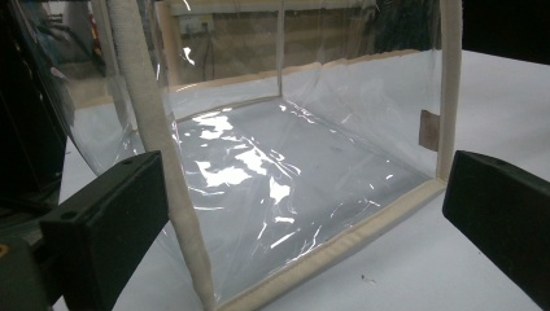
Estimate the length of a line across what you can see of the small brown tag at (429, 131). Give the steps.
Actual size ≈ 2.9 cm
Endpoints: (429, 112), (429, 148)
Size in pixels = 148 - 112 = 36 px
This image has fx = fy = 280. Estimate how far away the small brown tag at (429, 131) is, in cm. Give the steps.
Depth = focal length * actual size / size in pixels = 280 * 2.9 / 36 = 22.6 cm
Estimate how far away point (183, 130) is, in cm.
31.9
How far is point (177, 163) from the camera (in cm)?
9.3
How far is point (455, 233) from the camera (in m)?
0.18
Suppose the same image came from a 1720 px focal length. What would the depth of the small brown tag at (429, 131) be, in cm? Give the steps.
Depth = focal length * actual size / size in pixels = 1720 * 2.9 / 36 = 138.6 cm
